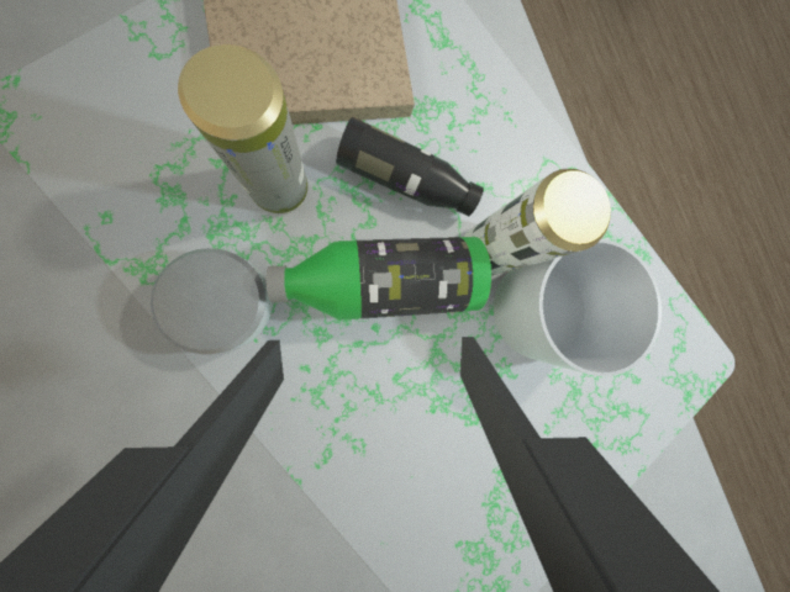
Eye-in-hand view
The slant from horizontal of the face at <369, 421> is 0°.
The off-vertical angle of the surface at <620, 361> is 1°.
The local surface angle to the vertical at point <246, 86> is 90°.
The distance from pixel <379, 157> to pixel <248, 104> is 12.5 centimetres.
